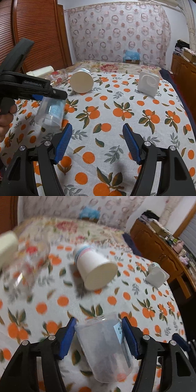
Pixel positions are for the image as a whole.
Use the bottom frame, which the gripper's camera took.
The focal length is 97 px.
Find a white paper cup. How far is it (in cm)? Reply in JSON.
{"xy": [96, 270], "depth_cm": 14.8}
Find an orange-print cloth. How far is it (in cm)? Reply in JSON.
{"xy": [52, 307], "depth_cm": 15.2}
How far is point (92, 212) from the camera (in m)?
1.32
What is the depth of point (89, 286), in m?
0.17
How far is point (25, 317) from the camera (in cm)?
12.4
